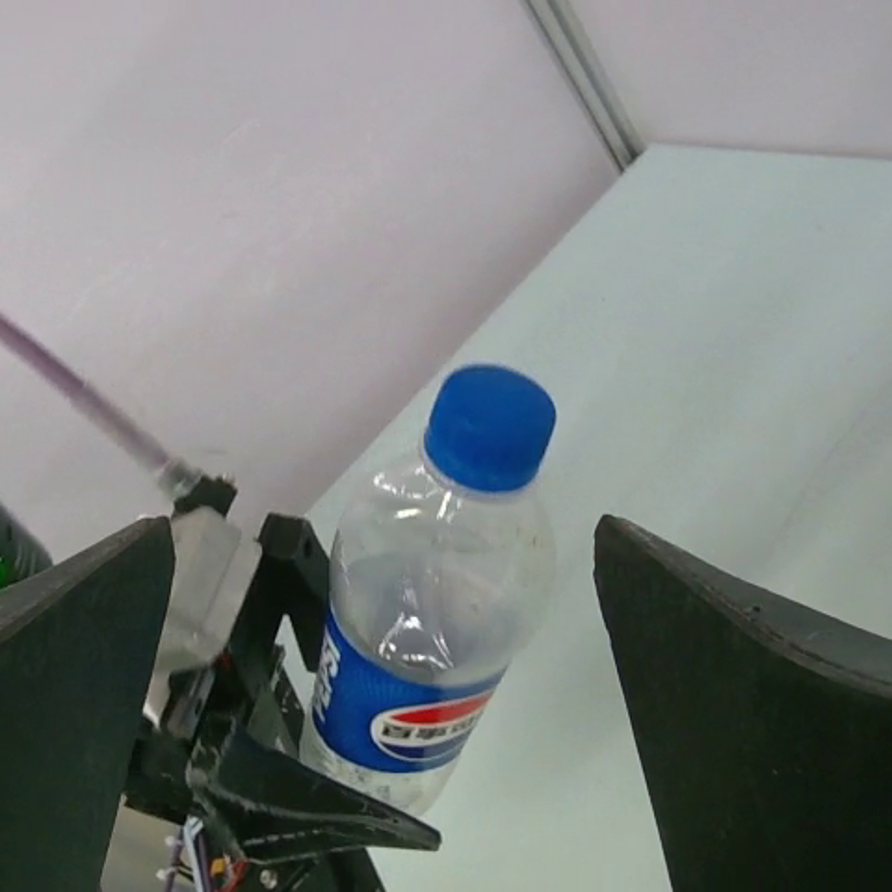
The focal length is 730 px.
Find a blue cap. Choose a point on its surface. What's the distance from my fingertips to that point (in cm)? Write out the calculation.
Where the fingertips would meet: at (381, 533), depth ≈ 14.9 cm
Blue cap: at (491, 424), depth ≈ 17.1 cm
Ahead = object depth - fingertip depth = 17.1 - 14.9 = 2.2 cm
Right of the fingertips ≈ 2.6 cm
Down from the fingertips ≈ -2.3 cm
Total distance = √(ahead² + right² + down²) = √(2.2² + 2.6² + (-2.3)²) = 4.1 cm
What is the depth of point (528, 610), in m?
0.217
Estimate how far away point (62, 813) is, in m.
0.100
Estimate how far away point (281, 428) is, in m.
0.872
